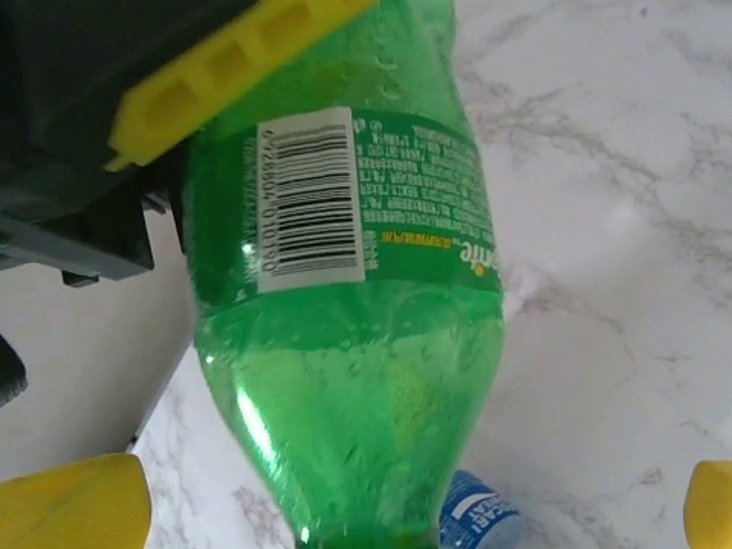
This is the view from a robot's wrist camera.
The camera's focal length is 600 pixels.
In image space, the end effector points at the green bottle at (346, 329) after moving up.
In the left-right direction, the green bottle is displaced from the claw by 1.1 centimeters to the left.
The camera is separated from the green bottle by 8.9 centimeters.
